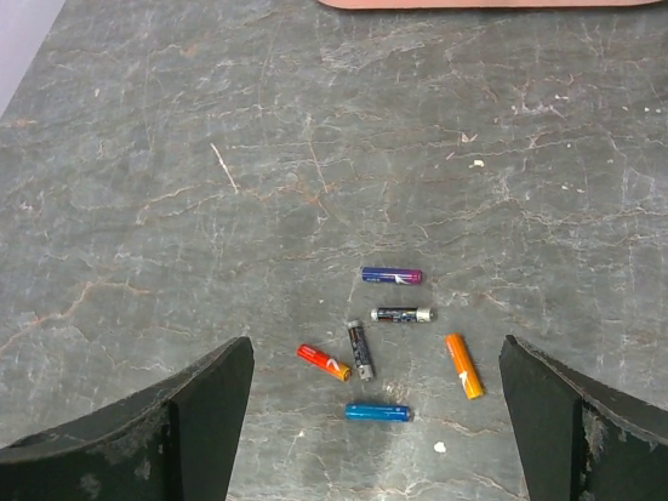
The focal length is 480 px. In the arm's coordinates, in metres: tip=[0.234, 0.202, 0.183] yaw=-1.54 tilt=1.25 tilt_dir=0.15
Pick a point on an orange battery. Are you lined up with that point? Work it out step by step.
Orange battery: pixel (473, 388)
Spot straight below the gripper: (464, 407)
Error right in the image: about 0.008 m
Error up in the image: about 0.010 m
Image right, in the arm's axes = (cos(yaw), sin(yaw)) = (cos(-1.54), sin(-1.54)) = (0.031, -1.000)
Image up, in the arm's axes = (-sin(yaw), cos(yaw)) = (1.000, 0.031)
Move = error right * image right + error up * image up = 0.008 * (0.031, -1.000) + 0.010 * (1.000, 0.031) = (0.010, -0.008) m
New position = tip + move = (0.234, 0.202) + (0.010, -0.008) = (0.244, 0.194) m
Length of the move = sqrt(0.010^2 + (-0.008)^2) = 0.013 m
Lined up (within 0.02 m)? 0.013 < 0.02, so yes
